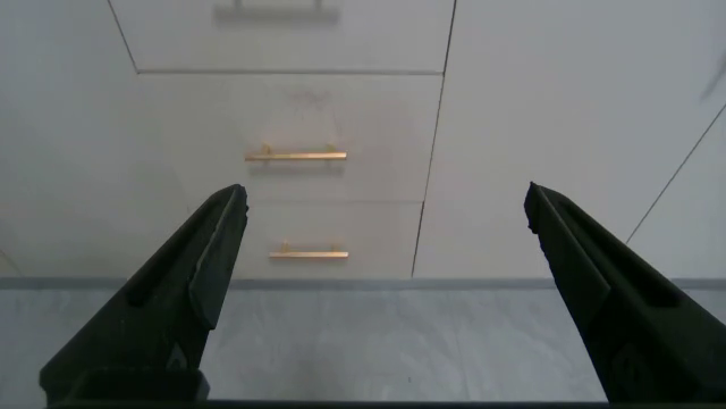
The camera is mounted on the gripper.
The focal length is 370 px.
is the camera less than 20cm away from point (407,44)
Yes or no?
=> no
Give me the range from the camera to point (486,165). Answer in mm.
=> Looks like 553mm.
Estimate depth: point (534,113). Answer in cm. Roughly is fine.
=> 50cm, roughly.
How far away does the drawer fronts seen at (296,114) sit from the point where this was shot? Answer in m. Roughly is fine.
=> Around 0.50m.
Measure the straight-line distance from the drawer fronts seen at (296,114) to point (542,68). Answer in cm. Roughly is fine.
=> It comes to 32cm.
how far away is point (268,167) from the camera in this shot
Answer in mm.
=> Point (268,167) sits about 552mm away.
